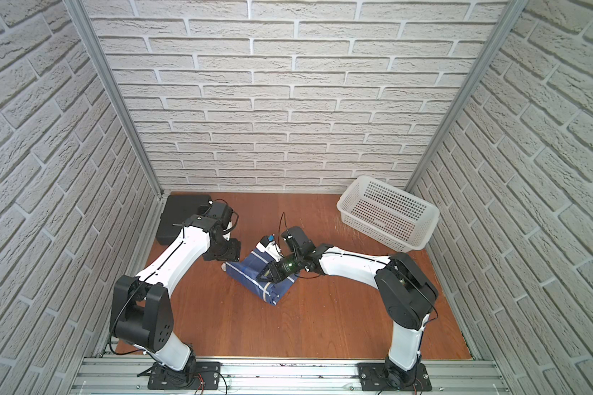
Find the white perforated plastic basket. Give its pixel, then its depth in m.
(400, 221), 1.120 m
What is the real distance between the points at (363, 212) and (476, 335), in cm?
57.2
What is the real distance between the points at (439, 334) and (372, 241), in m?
0.38
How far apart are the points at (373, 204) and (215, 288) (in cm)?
78.1
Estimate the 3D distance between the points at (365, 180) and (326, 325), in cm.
64.8
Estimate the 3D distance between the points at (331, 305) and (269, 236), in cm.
33.4
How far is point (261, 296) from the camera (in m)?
0.84
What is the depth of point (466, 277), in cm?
89.1
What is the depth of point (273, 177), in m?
1.21
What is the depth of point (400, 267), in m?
0.55
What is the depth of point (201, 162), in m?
1.14
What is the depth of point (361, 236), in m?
1.07
